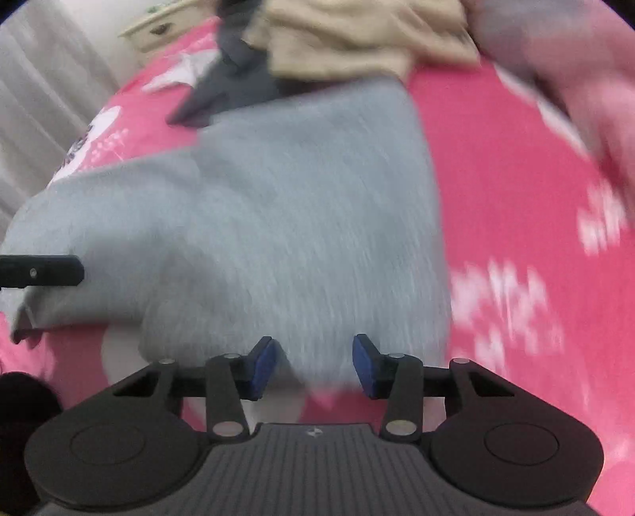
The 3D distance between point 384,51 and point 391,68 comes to 3 cm.
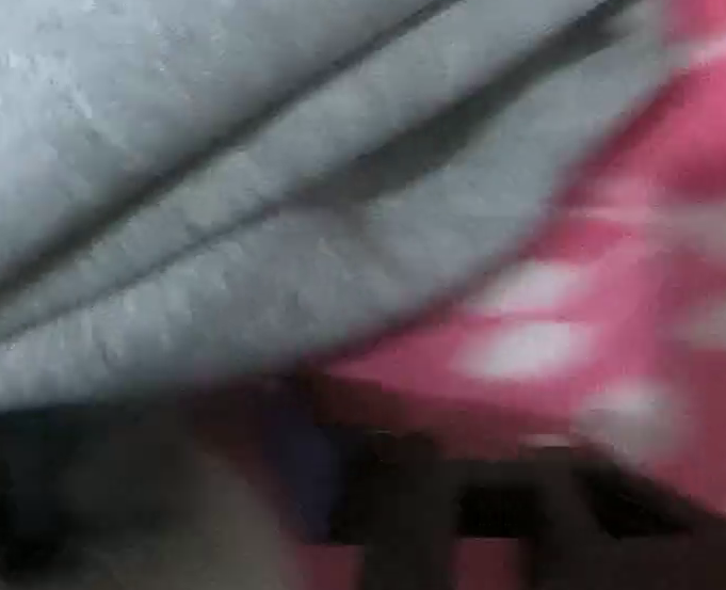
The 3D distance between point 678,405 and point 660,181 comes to 4 cm.
